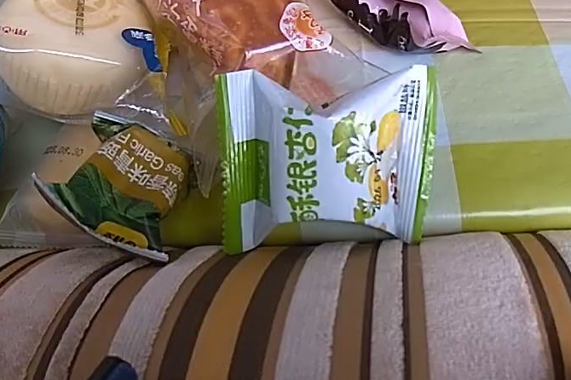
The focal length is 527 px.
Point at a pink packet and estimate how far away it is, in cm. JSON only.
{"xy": [386, 13], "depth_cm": 21.7}
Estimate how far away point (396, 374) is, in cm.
11.0
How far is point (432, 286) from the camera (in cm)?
13.6
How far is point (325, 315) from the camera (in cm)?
12.8
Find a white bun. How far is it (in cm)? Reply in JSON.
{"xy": [70, 55], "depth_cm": 16.5}
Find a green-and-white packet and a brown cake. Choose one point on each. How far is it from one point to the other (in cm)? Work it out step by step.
Green-and-white packet: pixel (327, 166), depth ~ 15.5 cm
Brown cake: pixel (224, 4), depth ~ 16.7 cm
Difference across the image ~ 6.9 cm
Depth difference = 16.7 - 15.5 = 1.2 cm
Distance = sqrt(difference across the image**2 + depth difference**2) = sqrt(6.9**2 + 1.2**2) = 7.0 cm
